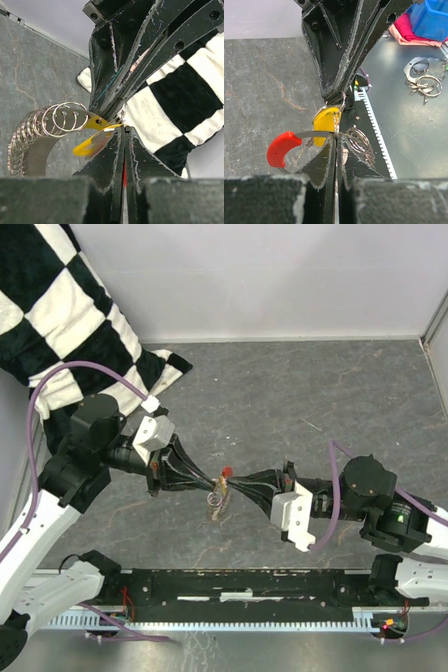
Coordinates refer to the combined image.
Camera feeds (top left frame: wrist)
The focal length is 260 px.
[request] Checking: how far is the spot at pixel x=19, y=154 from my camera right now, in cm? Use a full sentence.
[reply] From the lens, the spot at pixel x=19, y=154 is about 20.2 centimetres away.
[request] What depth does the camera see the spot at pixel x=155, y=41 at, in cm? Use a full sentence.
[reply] From the lens, the spot at pixel x=155, y=41 is about 17.4 centimetres away.
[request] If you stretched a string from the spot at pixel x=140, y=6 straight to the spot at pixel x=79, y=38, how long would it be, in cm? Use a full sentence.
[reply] The segment joining the spot at pixel x=140, y=6 and the spot at pixel x=79, y=38 has a length of 64.9 centimetres.
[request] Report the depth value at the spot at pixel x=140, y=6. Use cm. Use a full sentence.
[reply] Along the camera's viewing axis, the spot at pixel x=140, y=6 is 18.7 centimetres out.
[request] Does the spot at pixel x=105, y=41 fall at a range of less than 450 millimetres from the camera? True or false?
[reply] true
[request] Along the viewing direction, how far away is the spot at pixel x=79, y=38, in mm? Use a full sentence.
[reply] From where the picture was taken, the spot at pixel x=79, y=38 is about 805 millimetres away.
